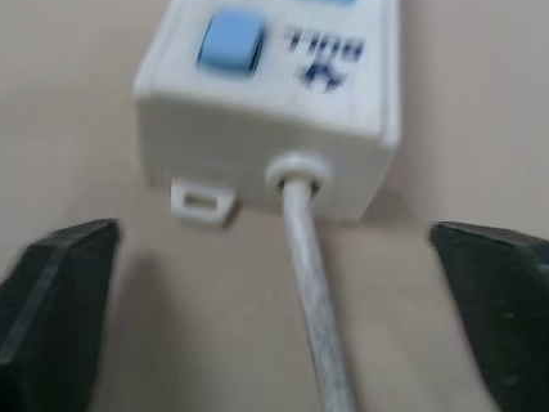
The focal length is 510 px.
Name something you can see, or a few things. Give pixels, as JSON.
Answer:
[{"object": "thin cord", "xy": [316, 318]}]

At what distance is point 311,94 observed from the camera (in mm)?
108

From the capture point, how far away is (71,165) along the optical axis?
0.124m

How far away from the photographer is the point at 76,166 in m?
0.124

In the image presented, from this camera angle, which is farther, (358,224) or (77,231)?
(358,224)

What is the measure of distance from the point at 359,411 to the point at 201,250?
4.9 centimetres

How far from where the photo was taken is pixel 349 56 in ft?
0.381

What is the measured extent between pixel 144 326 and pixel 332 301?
0.041m

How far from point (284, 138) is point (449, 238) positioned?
3.9 centimetres

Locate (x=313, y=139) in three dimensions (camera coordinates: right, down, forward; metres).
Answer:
(0.008, -0.015, 0.111)

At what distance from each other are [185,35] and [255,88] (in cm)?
2.2

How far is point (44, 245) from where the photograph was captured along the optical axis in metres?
0.075

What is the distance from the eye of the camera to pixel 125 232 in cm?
11.8

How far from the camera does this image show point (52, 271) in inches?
2.74

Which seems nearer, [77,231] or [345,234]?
[77,231]

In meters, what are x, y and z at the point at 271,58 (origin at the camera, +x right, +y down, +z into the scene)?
(-0.001, -0.032, 0.109)

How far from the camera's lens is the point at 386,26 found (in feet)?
0.433
